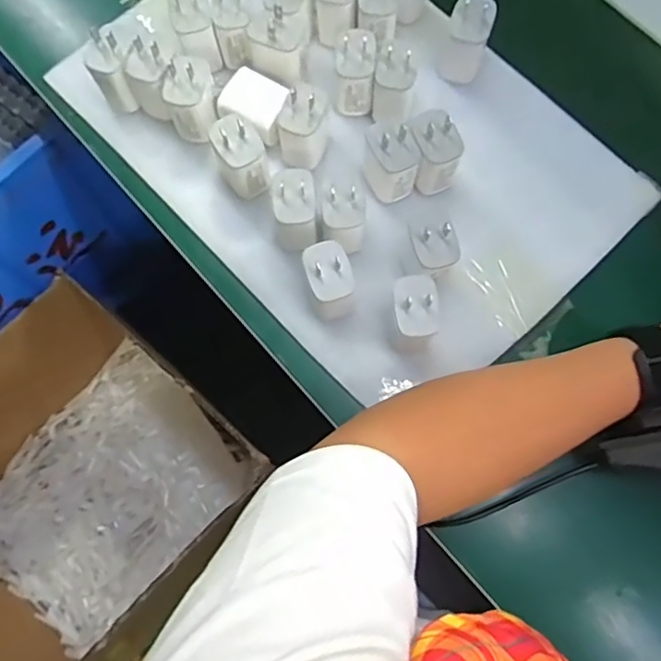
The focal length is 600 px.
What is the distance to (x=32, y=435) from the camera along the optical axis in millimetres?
965

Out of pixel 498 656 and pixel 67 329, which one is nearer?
pixel 498 656

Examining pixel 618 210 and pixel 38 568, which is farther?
pixel 38 568

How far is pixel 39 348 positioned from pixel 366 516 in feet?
2.49

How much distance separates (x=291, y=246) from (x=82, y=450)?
75.3cm

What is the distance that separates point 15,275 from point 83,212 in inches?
4.27

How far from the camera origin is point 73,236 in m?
0.74

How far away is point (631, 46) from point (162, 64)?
36.3cm

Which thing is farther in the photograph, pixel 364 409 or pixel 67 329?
pixel 67 329

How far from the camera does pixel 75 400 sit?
3.235 feet

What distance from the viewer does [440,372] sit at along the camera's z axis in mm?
425

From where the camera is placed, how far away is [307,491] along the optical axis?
295 mm

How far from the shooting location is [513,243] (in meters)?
0.44

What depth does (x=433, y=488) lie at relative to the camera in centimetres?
42.3

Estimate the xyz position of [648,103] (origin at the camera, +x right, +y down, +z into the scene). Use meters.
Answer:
(0.250, -0.178, 0.474)

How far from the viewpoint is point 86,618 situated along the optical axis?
0.96 meters

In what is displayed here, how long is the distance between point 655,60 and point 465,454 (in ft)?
1.14

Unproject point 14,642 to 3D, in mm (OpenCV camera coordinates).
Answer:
(-440, 435, 840)

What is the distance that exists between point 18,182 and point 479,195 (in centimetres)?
45.6

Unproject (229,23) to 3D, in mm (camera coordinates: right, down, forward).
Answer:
(-73, -223, 438)

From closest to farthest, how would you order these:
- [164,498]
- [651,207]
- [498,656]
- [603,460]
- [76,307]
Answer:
[498,656] < [603,460] < [651,207] < [76,307] < [164,498]

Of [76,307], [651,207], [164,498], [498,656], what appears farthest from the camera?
[164,498]

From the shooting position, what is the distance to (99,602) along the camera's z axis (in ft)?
3.25
